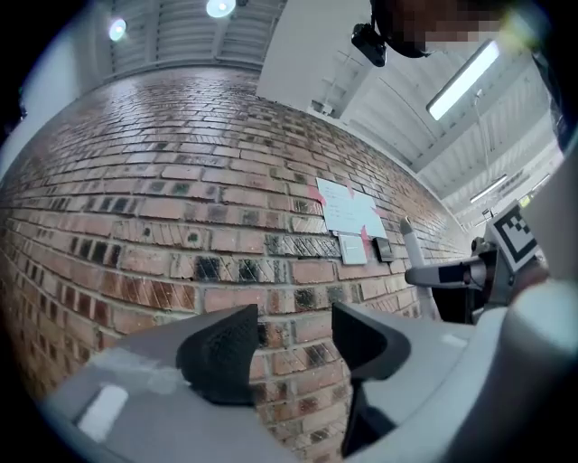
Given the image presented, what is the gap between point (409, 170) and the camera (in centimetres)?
138.2

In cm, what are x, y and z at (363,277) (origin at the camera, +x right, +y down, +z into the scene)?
(19.7, 11.6, 35.2)

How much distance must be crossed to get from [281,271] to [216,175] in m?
0.30

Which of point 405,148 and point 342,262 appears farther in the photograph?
point 405,148

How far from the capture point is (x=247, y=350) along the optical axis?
0.07 metres

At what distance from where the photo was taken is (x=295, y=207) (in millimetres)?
369

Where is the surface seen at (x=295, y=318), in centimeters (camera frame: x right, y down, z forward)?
(0.5, 16.6, 24.9)

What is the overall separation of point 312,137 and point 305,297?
72.7cm

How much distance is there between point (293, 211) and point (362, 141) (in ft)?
3.73

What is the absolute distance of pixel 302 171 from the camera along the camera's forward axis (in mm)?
450

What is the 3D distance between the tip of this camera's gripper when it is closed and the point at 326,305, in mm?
211

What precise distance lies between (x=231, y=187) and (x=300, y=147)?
1.219 feet

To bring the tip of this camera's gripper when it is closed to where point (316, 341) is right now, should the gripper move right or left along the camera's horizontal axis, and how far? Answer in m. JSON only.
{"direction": "right", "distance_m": 0.040}

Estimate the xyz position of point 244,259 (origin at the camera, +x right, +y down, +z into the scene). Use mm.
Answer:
(-99, 49, 264)

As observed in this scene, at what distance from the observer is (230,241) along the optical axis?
0.27 m

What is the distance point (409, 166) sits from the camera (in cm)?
163.6

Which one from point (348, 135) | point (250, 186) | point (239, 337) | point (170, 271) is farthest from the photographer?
point (348, 135)

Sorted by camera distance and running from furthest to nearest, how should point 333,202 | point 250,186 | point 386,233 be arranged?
point 386,233
point 333,202
point 250,186

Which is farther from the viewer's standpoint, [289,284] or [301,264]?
[301,264]

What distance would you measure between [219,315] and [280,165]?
45.3 centimetres

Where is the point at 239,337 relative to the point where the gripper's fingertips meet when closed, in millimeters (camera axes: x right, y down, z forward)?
(-40, 7, -43)

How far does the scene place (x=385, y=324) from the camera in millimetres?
50

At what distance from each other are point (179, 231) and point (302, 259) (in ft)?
0.91

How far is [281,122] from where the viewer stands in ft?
1.92

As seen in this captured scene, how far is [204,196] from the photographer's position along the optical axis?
28.6cm

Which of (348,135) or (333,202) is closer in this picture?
(333,202)

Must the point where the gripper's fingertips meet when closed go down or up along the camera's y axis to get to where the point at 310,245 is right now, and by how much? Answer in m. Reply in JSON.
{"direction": "up", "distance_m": 0.029}
